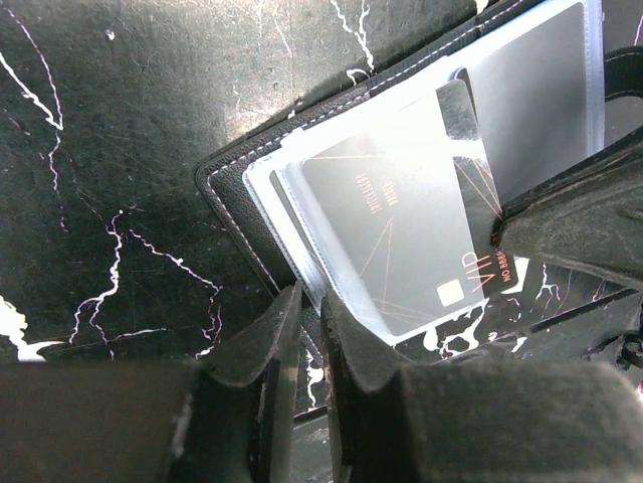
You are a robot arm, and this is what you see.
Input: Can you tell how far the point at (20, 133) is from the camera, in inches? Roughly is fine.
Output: 4 in.
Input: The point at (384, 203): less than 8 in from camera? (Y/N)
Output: Y.
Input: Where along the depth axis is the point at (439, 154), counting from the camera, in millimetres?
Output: 131 mm.
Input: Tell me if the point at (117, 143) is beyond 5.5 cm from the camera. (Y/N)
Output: Y.
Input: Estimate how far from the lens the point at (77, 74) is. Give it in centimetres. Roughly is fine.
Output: 10 cm.
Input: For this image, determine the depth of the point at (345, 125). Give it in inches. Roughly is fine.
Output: 5 in.
